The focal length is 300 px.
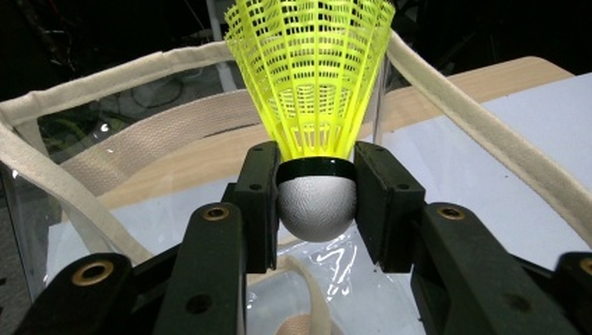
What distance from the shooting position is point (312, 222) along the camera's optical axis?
0.305 feet

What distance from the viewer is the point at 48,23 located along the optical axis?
1.33 metres

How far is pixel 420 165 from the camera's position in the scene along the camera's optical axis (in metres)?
0.36

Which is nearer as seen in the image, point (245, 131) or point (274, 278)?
point (274, 278)

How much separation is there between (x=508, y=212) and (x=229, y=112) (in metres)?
0.30

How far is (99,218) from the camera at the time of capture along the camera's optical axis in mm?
140

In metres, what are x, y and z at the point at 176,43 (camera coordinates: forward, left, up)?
(1.691, 0.670, 0.695)

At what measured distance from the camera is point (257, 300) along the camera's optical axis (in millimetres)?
255

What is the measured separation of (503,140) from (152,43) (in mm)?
1629

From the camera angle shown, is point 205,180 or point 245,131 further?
point 245,131

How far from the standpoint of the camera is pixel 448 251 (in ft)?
0.20

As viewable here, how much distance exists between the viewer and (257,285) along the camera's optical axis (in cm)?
26.3

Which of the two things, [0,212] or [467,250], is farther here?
[0,212]

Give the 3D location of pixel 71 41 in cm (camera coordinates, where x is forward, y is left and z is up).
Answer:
(141.7, 105.8, 59.8)

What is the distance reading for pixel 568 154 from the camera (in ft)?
1.21

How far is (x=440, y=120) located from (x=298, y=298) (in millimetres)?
301

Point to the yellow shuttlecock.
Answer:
[314,105]

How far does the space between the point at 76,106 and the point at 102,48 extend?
1.70 metres
